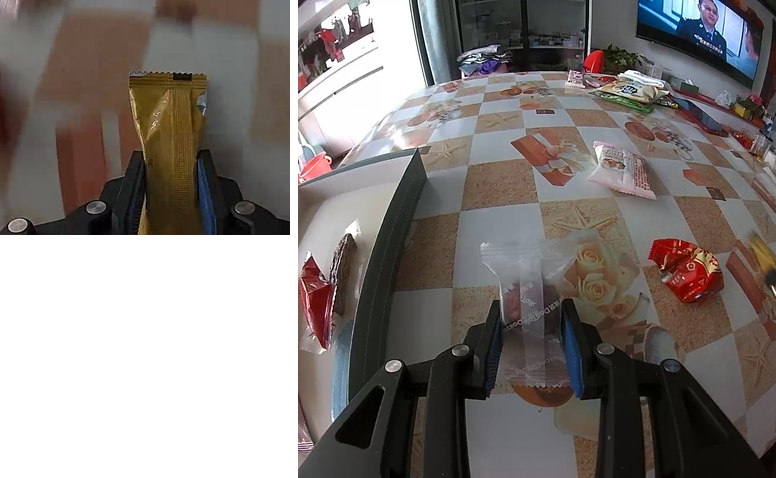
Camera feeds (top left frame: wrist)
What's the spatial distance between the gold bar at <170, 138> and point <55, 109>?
Best guess: 7.5 cm.

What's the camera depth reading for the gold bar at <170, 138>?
I'd say 10.8 cm.

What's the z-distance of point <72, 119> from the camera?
I'd say 14.3 cm.

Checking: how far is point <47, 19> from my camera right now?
16.4 cm from the camera.

